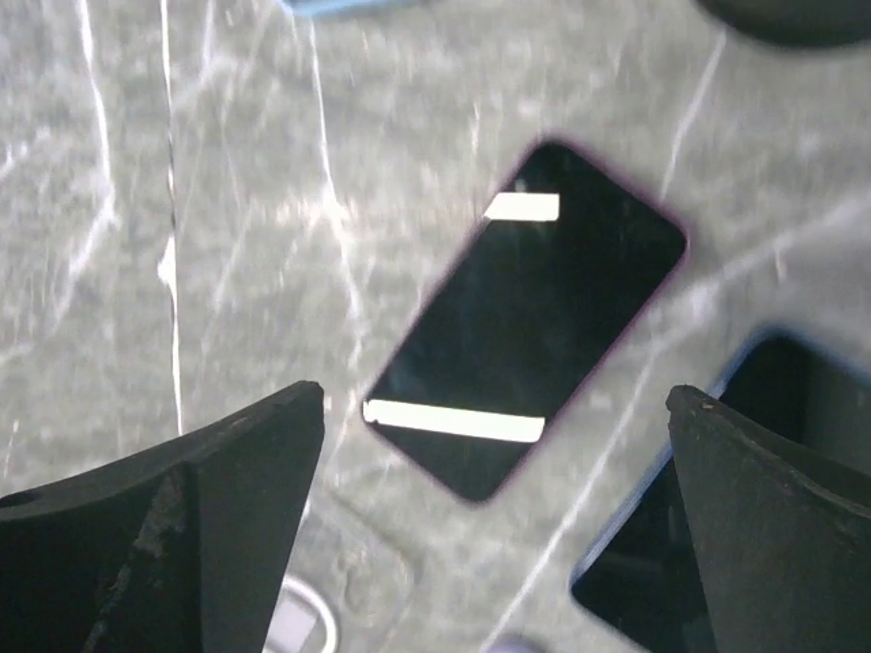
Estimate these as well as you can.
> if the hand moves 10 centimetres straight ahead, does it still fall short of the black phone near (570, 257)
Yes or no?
No.
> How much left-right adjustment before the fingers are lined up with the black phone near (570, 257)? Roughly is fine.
0.03 metres right, roughly.
